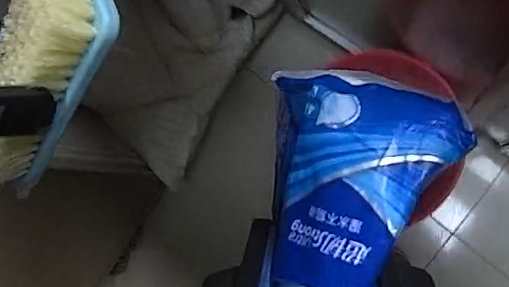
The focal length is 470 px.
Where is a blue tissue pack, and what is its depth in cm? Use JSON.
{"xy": [361, 143], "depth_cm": 10.0}
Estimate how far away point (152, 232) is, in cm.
81.4
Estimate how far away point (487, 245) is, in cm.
67.8
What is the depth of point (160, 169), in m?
0.691
